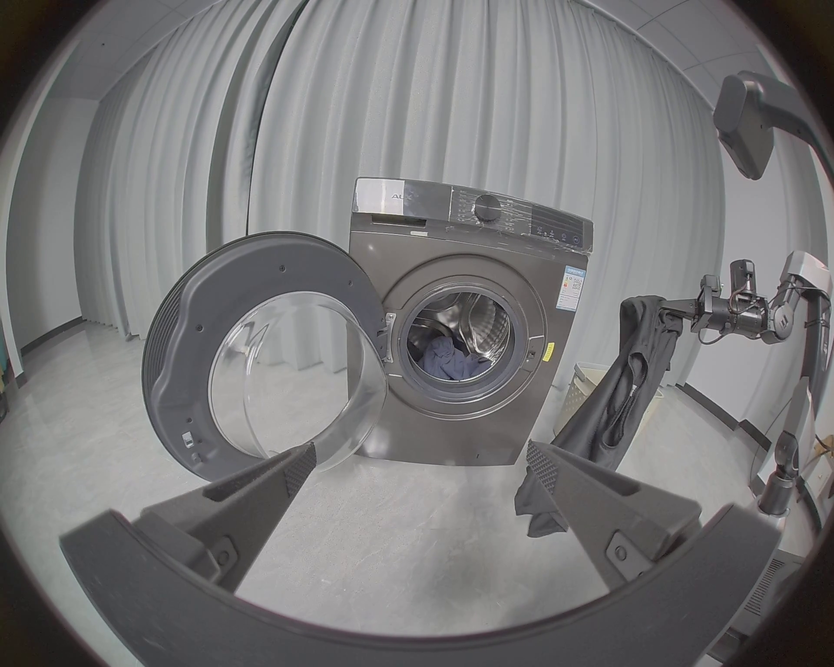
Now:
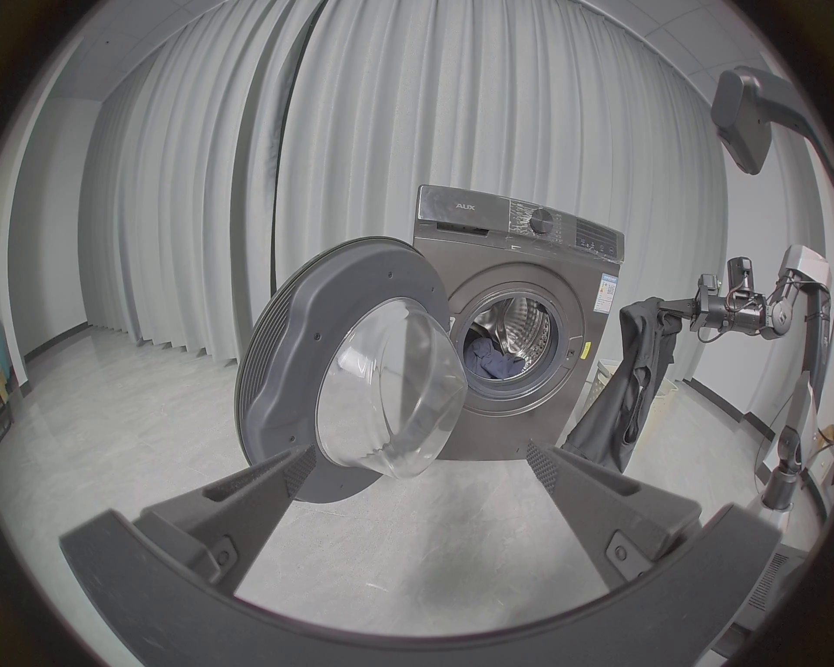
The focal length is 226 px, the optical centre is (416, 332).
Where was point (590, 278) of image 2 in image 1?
[549, 271]
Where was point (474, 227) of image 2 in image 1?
[411, 218]
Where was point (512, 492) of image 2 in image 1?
[468, 500]
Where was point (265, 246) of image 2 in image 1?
hidden
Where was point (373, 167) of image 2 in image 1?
[342, 164]
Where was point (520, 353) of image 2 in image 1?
[488, 354]
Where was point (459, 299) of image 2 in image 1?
[400, 294]
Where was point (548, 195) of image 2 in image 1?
[526, 189]
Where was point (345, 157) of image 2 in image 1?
[315, 155]
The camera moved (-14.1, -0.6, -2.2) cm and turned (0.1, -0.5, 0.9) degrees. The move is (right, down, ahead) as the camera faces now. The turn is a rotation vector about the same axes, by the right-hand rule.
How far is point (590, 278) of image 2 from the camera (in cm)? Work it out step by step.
In image 1: (549, 271)
Lens distortion: too large to triangulate
Estimated depth ≈ 50.8 cm
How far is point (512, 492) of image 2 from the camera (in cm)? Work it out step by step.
In image 1: (468, 500)
Lens distortion: too large to triangulate
Estimated depth ≈ 61.8 cm
